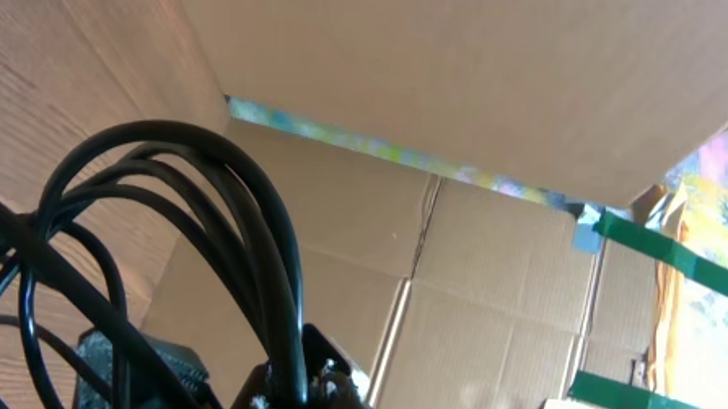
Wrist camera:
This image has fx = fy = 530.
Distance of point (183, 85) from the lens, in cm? 84.5cm
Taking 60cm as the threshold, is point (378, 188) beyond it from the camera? Yep
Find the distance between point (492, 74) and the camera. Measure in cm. 71.9cm
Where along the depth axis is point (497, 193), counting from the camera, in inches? 40.4in
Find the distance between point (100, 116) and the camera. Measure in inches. 25.5in
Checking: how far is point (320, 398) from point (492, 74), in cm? 69.1cm
